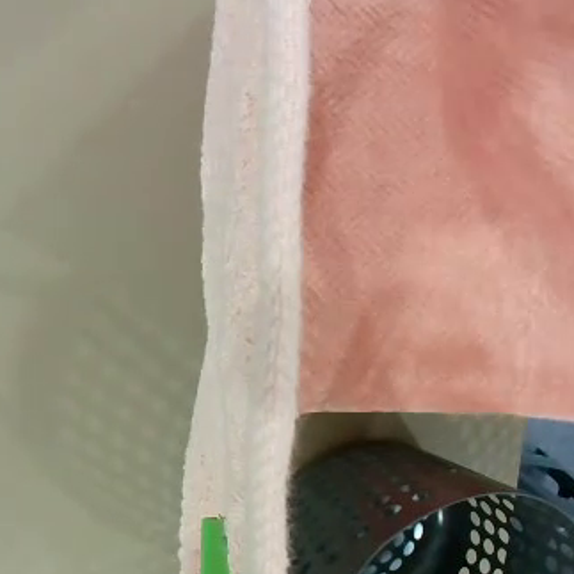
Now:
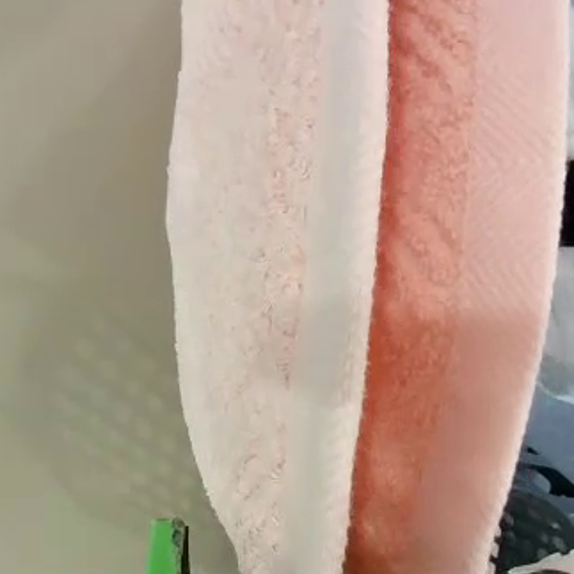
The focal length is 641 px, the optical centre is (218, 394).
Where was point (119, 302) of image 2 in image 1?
[123, 302]
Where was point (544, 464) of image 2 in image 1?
[552, 466]
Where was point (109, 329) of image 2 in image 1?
[112, 329]
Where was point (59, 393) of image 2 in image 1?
[62, 393]
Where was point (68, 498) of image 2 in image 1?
[70, 499]
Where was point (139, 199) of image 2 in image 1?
[142, 198]
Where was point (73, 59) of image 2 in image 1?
[76, 57]
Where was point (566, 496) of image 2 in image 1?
out of view
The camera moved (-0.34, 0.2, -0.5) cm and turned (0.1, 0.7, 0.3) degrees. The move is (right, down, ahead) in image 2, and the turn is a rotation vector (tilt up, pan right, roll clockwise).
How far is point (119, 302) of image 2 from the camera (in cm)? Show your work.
Match in image 1: (123, 302)
Lens distortion: small
Corrected for the turn = (123, 302) rotated by (-0.1, -0.7, -0.3) degrees = (115, 303)
Disparity in x = 115 - 119 = -4 px, too small to triangulate
Depth by eye: about 50.0 cm
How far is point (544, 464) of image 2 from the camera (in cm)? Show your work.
Match in image 1: (552, 466)
Lens distortion: too large to triangulate
Depth by eye: about 156.1 cm
